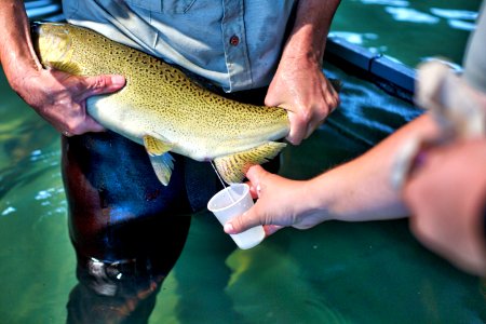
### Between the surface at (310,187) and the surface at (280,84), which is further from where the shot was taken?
the surface at (280,84)

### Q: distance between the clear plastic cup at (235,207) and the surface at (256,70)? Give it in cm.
22.3 cm

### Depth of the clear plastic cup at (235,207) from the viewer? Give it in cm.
107.7 cm

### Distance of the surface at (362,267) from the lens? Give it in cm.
142.8 cm

